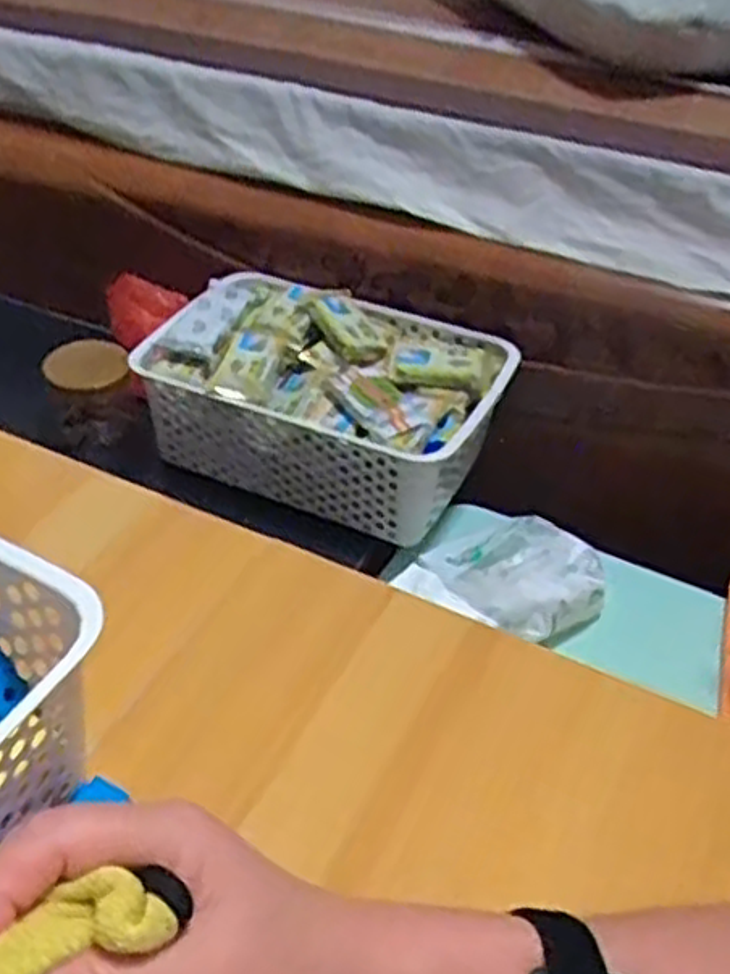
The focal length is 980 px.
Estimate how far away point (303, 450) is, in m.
0.862
